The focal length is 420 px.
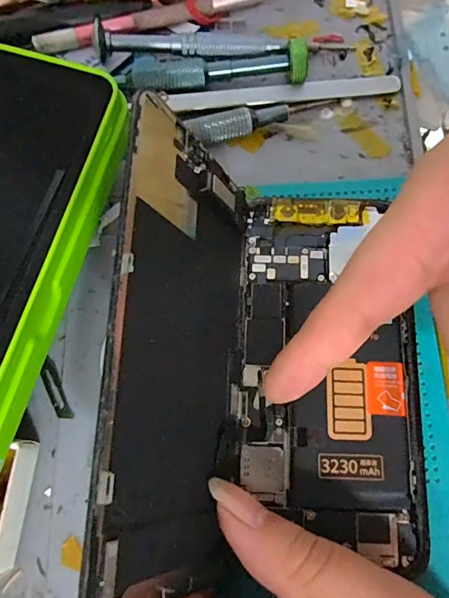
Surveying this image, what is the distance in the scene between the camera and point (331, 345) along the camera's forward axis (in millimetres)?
130

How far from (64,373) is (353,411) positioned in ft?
0.386

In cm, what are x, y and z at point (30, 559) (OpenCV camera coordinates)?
(-7.4, 9.9, 14.9)

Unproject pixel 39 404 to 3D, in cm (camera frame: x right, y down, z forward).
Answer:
(-7.5, 4.4, 16.8)

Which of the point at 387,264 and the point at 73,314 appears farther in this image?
the point at 73,314

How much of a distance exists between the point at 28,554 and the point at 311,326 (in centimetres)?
13.6

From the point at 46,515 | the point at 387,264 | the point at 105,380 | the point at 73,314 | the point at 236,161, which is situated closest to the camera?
the point at 105,380

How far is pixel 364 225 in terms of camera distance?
18.0 cm

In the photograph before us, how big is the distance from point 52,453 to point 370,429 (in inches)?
4.93

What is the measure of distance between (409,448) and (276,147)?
0.482 ft

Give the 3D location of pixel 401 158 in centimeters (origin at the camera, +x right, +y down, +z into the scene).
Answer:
(8.4, -6.5, 20.4)

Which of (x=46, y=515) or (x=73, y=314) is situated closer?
(x=46, y=515)

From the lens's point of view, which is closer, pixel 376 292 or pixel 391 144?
pixel 376 292

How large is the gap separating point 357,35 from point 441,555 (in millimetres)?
242

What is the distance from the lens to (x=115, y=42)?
21.3cm

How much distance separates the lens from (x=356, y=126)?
211 millimetres

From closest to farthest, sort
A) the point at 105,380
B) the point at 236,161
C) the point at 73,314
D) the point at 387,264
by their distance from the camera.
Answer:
the point at 105,380 → the point at 387,264 → the point at 73,314 → the point at 236,161

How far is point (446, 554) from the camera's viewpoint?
5.57 inches

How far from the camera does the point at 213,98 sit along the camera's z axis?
0.210 m

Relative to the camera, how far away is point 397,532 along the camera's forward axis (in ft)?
0.458

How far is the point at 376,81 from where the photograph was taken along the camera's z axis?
0.708ft

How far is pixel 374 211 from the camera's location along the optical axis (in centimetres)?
18.3

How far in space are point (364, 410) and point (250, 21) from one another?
0.205 metres
